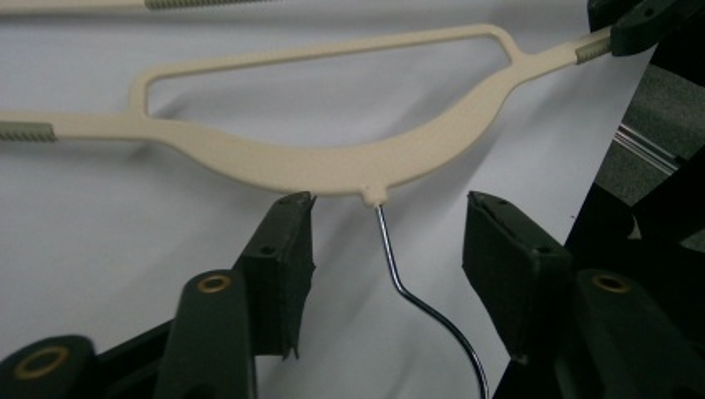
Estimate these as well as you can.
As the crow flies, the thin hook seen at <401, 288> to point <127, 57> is 15.2 cm.
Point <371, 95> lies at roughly 17.0 cm from the camera.
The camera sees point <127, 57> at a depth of 15.6 cm.
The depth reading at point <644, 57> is 21.9 cm.
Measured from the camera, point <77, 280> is 11.4 cm away.
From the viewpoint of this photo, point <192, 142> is 10.4 cm away.
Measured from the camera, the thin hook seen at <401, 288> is 12.8 cm away.
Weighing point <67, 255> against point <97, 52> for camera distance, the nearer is point <67, 255>.
